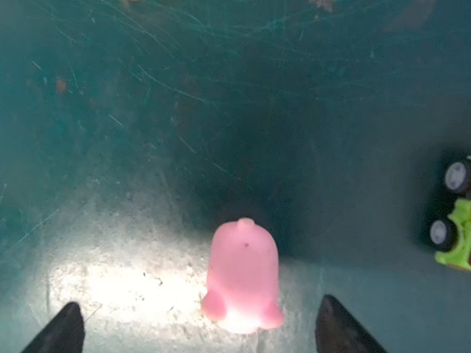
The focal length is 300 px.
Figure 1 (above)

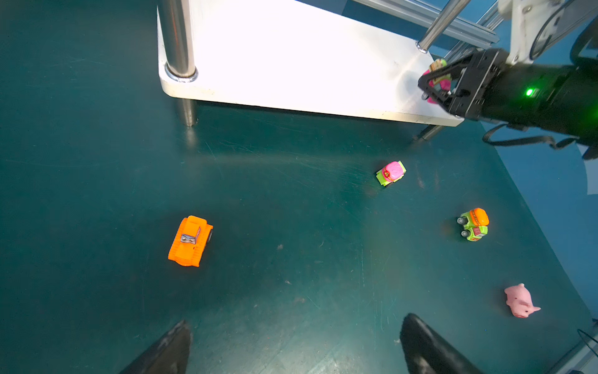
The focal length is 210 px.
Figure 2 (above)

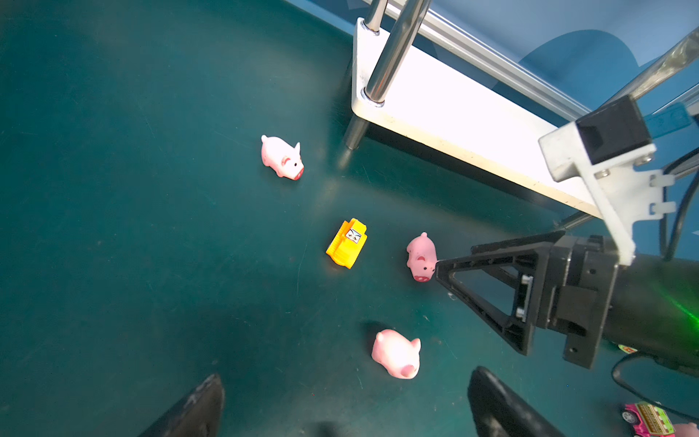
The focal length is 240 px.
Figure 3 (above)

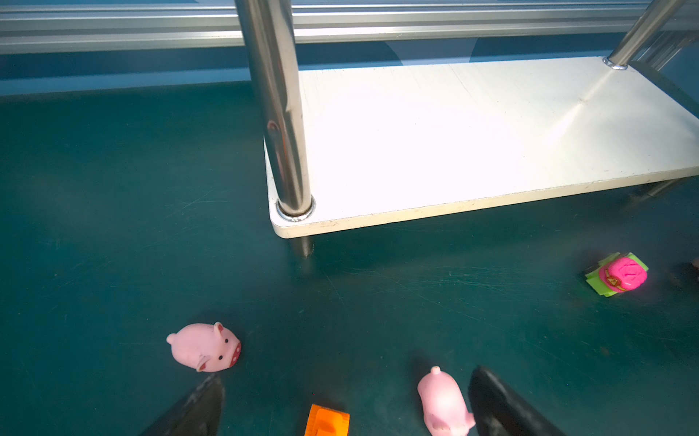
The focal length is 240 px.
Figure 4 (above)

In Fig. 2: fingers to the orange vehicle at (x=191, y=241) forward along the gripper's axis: 10.0 cm
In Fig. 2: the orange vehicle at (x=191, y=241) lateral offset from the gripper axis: 9.4 cm left
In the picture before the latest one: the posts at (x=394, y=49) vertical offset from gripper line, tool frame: 13.7 cm up
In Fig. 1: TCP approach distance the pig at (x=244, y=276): 2.3 cm
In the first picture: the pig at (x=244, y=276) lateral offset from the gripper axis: 2.2 cm right
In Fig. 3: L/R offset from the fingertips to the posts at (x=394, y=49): 5.1 cm right
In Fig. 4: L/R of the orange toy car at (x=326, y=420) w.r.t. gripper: left
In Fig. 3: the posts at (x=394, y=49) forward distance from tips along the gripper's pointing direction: 22.4 cm
